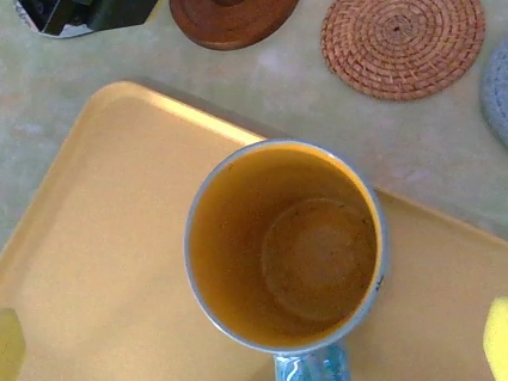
Q: To stretch a string straight from the camera to one object, which needs the shorter string, the blue mug or the blue handle?
A: the blue handle
Q: Suppose the blue mug and the blue handle were shifted, keeping their distances from the camera, so it looked straight through both. Which would be in front, the blue mug or the blue handle?
A: the blue handle
Q: Poking the round brown coaster seen at column 404, row 25 so it moves away from the image's vertical centre line: left or right side?
A: left
